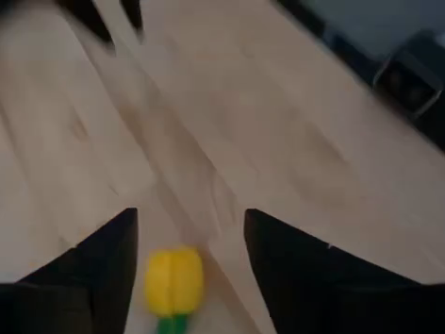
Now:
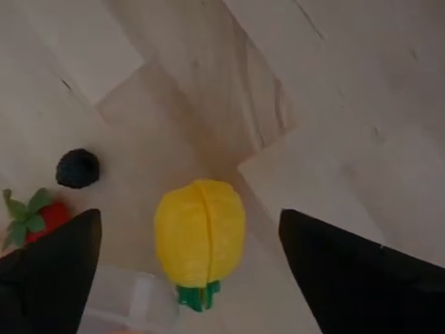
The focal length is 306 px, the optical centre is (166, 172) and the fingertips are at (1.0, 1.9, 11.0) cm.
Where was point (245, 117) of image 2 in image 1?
[212, 212]
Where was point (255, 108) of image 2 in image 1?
[218, 208]
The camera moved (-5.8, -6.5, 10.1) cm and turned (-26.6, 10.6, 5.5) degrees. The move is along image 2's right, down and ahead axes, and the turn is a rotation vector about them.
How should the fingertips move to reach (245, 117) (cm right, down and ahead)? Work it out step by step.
In image 1: (212, 212)
Lens distortion: small
Corrected for the turn = (212, 212) rotated by (26.6, -10.6, -5.5) degrees = (152, 64)
Parallax in x = 152 - 245 = -93 px
Pixels from centre = 152 - 166 = -14 px
Depth = (focal length × move right - pixels from centre × move ahead) / parallax = (306 × (-5.8) - (-14) × 10.1) / (-93) = (-1774.8 - (-141.4)) / (-93) = -1633.4 / (-93) = 17.6 cm
Right of the camera = (x - centre x) × depth / focal length = (245 - 166) × 17.6 / 306 = 4.5 cm
Down from the camera = (y - centre y) × depth / focal length = (117 - 172) × 17.6 / 306 = -3.2 cm
From the fingertips = (right, down, depth) - fingertips = (4.5, -3.2, 17.6) - (1.0, 1.9, 11.0) = (3.5, -5.1, 6.6) cm
Between the fingers? no
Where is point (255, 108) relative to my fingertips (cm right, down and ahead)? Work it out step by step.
In image 1: (218, 208)
Lens distortion: small
Corrected for the turn = (218, 208) rotated by (26.6, -10.6, -5.5) degrees = (157, 59)
Parallax in x = 157 - 255 = -98 px
Pixels from centre = 157 - 166 = -9 px
Depth = (focal length × move right - pixels from centre × move ahead) / parallax = (306 × (-5.8) - (-9) × 10.1) / (-98) = (-1774.8 - (-90.9)) / (-98) = -1683.9 / (-98) = 17.2 cm
Right of the camera = (x - centre x) × depth / focal length = (255 - 166) × 17.2 / 306 = 5.0 cm
Down from the camera = (y - centre y) × depth / focal length = (108 - 172) × 17.2 / 306 = -3.6 cm
From the fingertips = (right, down, depth) - fingertips = (5.0, -3.6, 17.2) - (1.0, 1.9, 11.0) = (4.0, -5.5, 6.2) cm
Between the fingers? no
